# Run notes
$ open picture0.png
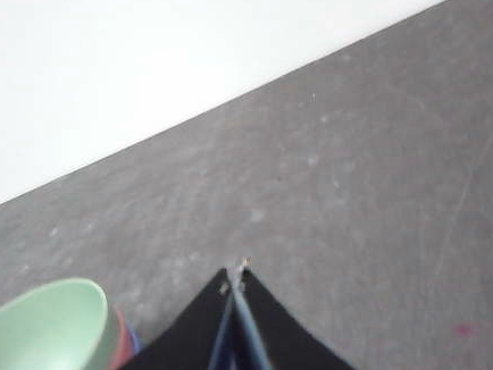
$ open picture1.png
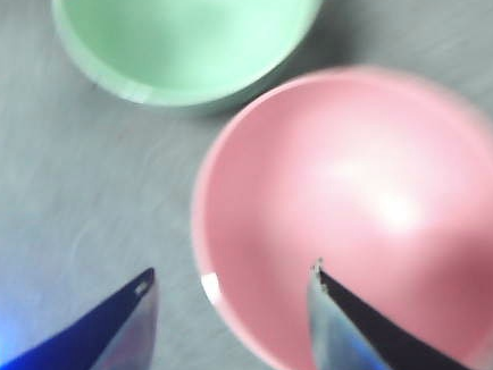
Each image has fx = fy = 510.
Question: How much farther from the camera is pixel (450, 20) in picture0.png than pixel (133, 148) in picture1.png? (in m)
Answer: 0.326m

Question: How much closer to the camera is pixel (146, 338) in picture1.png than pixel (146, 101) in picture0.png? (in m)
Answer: 0.764m

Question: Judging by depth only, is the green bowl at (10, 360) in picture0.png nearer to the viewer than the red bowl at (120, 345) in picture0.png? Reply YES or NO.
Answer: NO

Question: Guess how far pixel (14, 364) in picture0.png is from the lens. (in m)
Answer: roughly 0.385m

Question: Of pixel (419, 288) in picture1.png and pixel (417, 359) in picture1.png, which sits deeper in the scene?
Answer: pixel (419, 288) in picture1.png

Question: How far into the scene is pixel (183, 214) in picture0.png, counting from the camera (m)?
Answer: roughly 0.601m

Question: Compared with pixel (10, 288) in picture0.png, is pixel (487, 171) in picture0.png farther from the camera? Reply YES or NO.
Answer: NO

